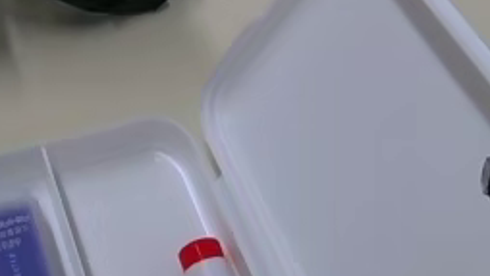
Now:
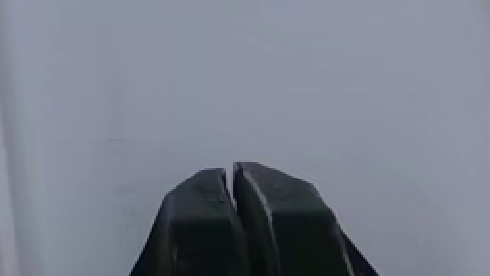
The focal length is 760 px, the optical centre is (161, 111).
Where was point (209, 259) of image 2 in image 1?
on the gripper
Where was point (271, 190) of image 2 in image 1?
on the gripper
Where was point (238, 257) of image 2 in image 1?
on the gripper
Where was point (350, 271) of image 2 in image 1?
on the gripper
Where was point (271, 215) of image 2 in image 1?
on the gripper
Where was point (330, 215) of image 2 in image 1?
on the gripper
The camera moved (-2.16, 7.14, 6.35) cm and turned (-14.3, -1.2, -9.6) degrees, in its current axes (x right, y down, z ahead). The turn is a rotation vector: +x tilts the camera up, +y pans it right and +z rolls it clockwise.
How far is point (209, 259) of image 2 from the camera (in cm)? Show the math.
In image 1: it moves with the camera, so can't triangulate
Depth ~ 7.0 cm
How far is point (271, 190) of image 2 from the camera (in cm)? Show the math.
In image 1: it moves with the camera, so can't triangulate
Depth ~ 8.1 cm
